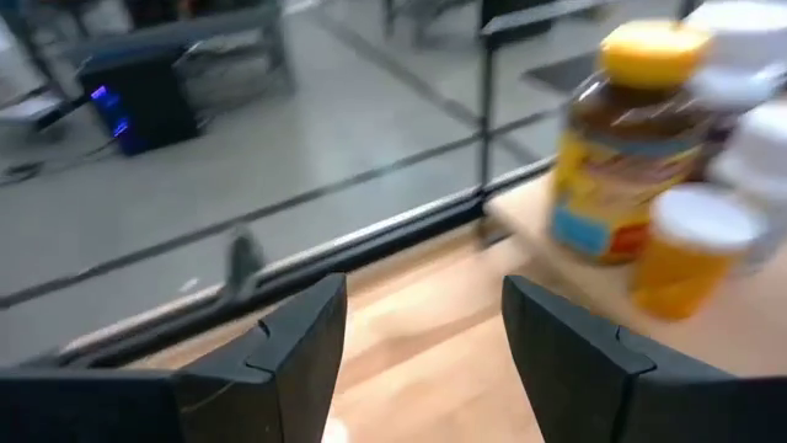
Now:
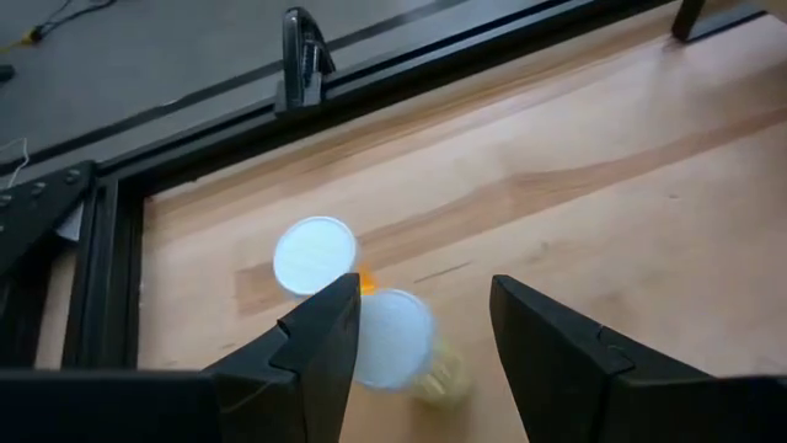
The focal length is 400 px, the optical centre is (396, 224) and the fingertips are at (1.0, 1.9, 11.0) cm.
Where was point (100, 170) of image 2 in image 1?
[65, 359]
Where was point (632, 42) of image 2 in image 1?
[454, 247]
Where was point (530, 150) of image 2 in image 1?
[397, 320]
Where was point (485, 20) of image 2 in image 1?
[366, 235]
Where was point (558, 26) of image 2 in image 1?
[410, 238]
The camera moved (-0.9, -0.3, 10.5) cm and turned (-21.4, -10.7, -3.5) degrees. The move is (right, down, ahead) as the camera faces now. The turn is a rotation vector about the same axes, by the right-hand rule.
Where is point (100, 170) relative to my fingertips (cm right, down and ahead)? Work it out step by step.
In image 1: (65, 359)
Lens distortion: small
Corrected for the turn = (65, 359) rotated by (21.4, 10.7, 3.5) degrees = (183, 183)
Disparity in x = 183 - 100 = 83 px
Pixels from centre = 183 - 396 = -213 px
Depth = (focal length × move right - pixels from centre × move ahead) / disparity = (400 × (-0.9) - (-213) × 10.5) / 83 = (-360 - (-2236.5)) / 83 = 1876.5 / 83 = 22.6 cm
Right of the camera ≈ -17.0 cm
Down from the camera ≈ -3.1 cm
Offset = (right, down, depth) - fingertips = (-17.0, -3.1, 22.6) - (1.0, 1.9, 11.0) = (-18.0, -5.0, 11.6) cm
Would the fingertips close on that exact spot? no
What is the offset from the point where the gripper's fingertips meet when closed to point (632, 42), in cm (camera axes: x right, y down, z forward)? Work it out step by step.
In image 1: (454, 247)
Lens distortion: small
Corrected for the turn = (454, 247) rotated by (21.4, 10.7, 3.5) degrees = (542, 97)
Disparity in x = 542 - 632 = -90 px
Pixels from centre = 542 - 396 = 146 px
Depth = (focal length × move right - pixels from centre × move ahead) / disparity = (400 × (-0.9) - 146 × 10.5) / (-90) = (-360 - 1533) / (-90) = -1893 / (-90) = 21.0 cm
Right of the camera ≈ 12.6 cm
Down from the camera ≈ -9.7 cm
Offset = (right, down, depth) - fingertips = (12.6, -9.7, 21.0) - (1.0, 1.9, 11.0) = (11.6, -11.6, 10.0) cm
Would the fingertips close on that exact spot? no
